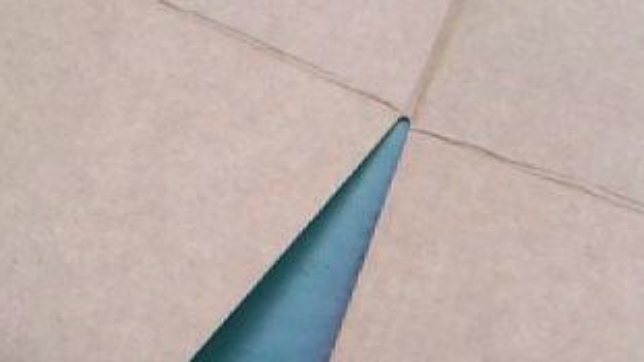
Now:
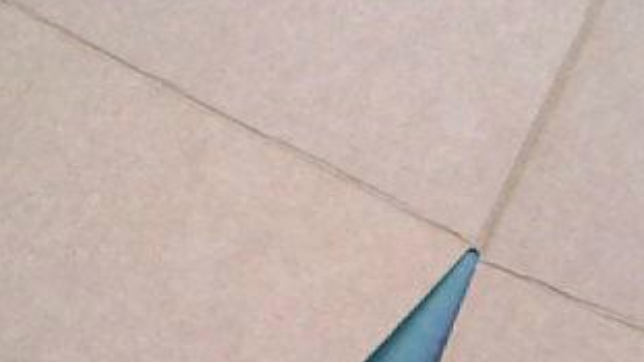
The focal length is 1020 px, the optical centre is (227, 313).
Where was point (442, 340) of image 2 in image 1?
[374, 213]
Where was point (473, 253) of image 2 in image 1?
[403, 121]
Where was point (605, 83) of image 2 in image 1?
out of view
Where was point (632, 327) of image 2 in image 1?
[568, 185]
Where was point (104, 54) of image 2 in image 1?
out of view
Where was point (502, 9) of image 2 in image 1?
out of view
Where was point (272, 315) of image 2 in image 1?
[196, 196]
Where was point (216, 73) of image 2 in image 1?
out of view
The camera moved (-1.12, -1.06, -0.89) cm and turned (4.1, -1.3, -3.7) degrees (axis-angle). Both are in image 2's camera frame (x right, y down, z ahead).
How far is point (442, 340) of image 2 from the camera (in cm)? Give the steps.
Same point in image 1: (374, 213)
Lens distortion: small
With the camera's turn undone = (374, 213) rotated by (-4.1, 1.3, 3.7) degrees = (401, 296)
Shift in y = 296 - 340 = -44 px
Pixels from centre = 296 - 313 = -17 px
Depth = (focal length * move down - pixels from centre * move ahead) / shift = (1020 * (-1.06) - (-17) * (-0.89)) / (-44) = (-1081.2 - 15.13) / (-44) = -1096.33 / (-44) = 24.9 cm
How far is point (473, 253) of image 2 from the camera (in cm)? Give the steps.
Same point in image 1: (403, 121)
Lens distortion: small
With the camera's turn undone = (403, 121) rotated by (-4.1, 1.3, 3.7) degrees = (435, 207)
Shift in y = 207 - 253 = -46 px
Pixels from centre = 207 - 313 = -106 px
Depth = (focal length * move down - pixels from centre * move ahead) / shift = (1020 * (-1.06) - (-106) * (-0.89)) / (-46) = (-1081.2 - 94.34) / (-46) = -1175.54 / (-46) = 25.6 cm
